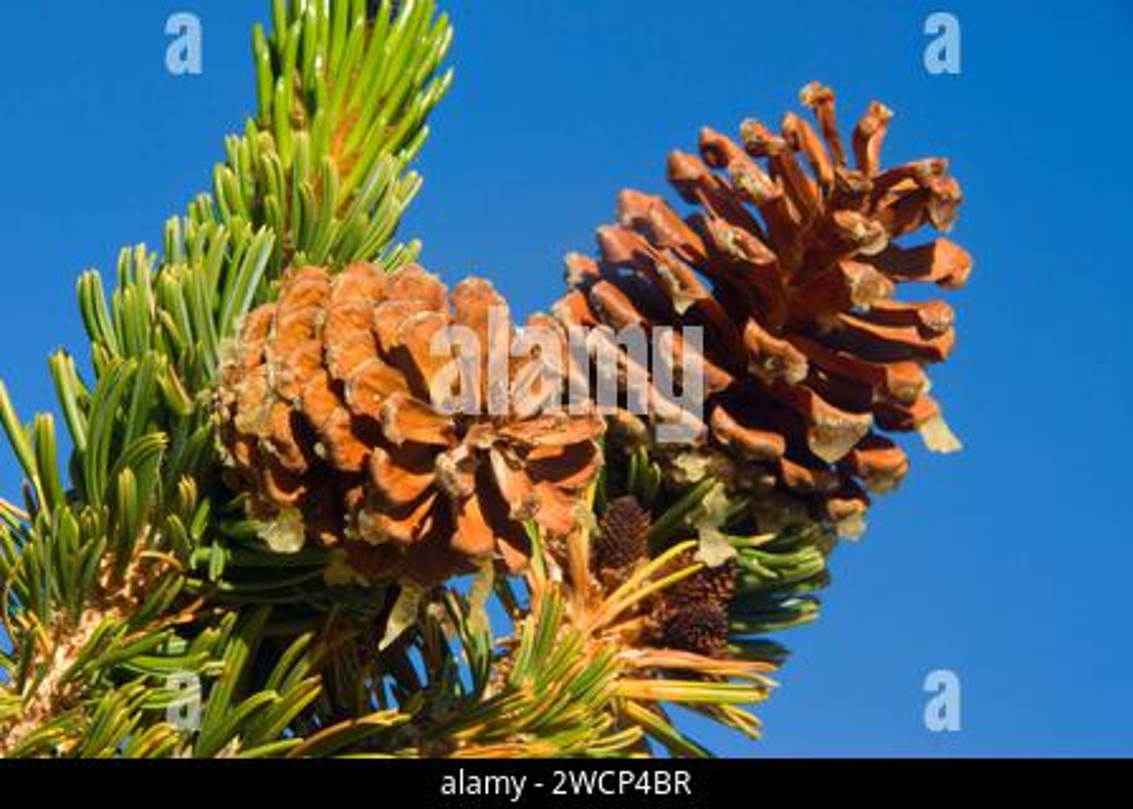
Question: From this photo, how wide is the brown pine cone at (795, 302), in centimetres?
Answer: 5.8 centimetres

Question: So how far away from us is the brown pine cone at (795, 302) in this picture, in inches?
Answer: 16.1 inches

